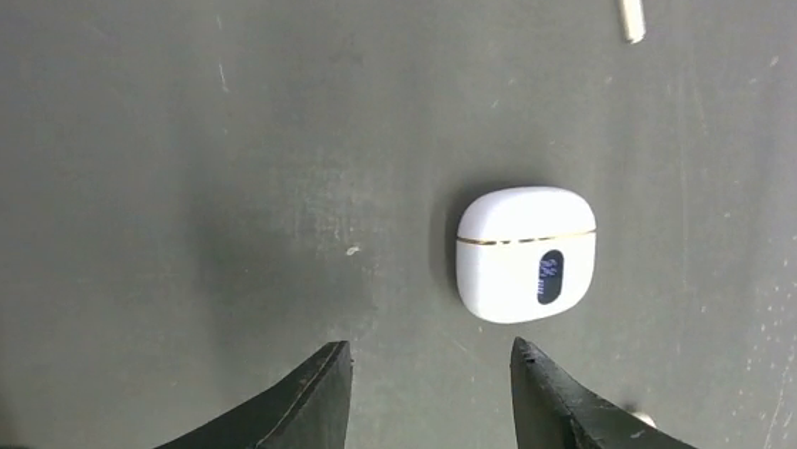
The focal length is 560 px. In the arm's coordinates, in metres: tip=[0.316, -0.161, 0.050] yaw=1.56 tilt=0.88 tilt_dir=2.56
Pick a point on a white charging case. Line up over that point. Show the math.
White charging case: at (524, 240)
Spot straight below the gripper: (368, 328)
Offset right in the image ≈ 0.043 m
Offset up in the image ≈ 0.027 m
Image right, in the arm's axes = (cos(yaw), sin(yaw)) = (cos(1.56), sin(1.56)) = (0.011, 1.000)
Image up, in the arm's axes = (-sin(yaw), cos(yaw)) = (-1.000, 0.011)
Move = offset right × image right + offset up × image up = 0.043 × (0.011, 1.000) + 0.027 × (-1.000, 0.011) = (-0.027, 0.043) m
Goal = tip + move = (0.316, -0.161) + (-0.027, 0.043) = (0.289, -0.118) m
Length of the move = √((-0.027)² + 0.043²) = 0.051 m
Already lined up (within 0.02 m)? 0.051 ≥ 0.02, so no
